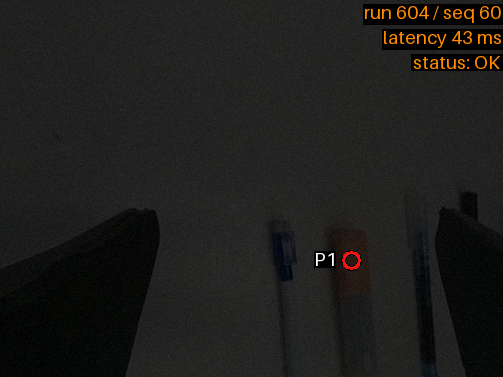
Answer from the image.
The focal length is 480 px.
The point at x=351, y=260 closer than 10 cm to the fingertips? no
